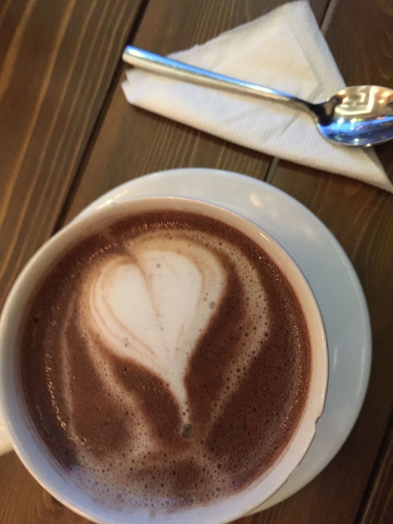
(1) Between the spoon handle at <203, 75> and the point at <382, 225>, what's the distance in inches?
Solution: About 4.1 inches.
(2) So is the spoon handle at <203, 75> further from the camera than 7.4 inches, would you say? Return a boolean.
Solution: True
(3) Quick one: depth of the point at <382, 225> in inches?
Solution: About 9.8 inches.
